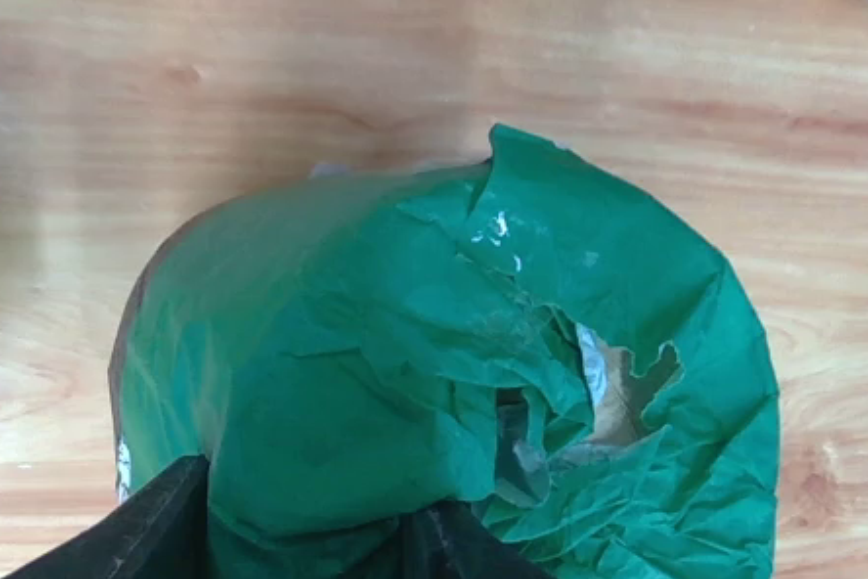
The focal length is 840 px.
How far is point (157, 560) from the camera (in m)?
0.103
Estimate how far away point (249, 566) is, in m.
0.124
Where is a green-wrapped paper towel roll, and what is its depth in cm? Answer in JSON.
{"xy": [390, 325], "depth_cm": 12.7}
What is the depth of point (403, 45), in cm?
25.4
